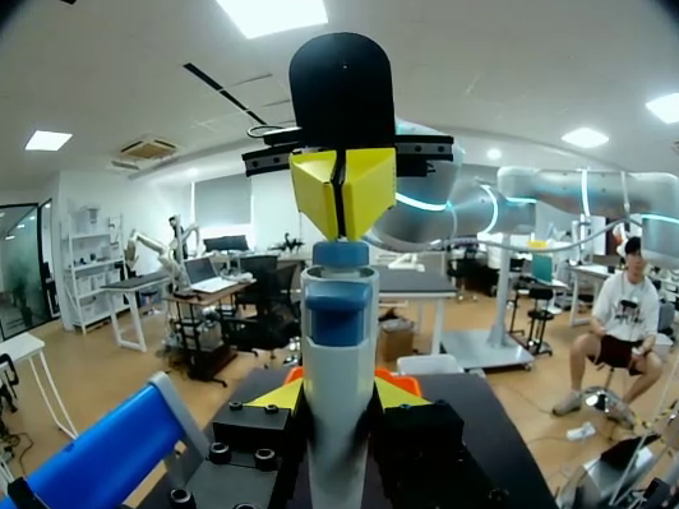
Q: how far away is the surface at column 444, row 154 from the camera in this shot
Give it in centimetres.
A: 16.0cm.
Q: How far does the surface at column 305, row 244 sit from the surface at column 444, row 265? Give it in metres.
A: 2.659m.
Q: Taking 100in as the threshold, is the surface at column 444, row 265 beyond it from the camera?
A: Yes.
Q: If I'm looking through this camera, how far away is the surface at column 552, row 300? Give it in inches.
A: 131.9in.
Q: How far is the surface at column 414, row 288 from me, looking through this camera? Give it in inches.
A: 71.3in.
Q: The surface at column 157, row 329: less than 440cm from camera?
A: Yes.
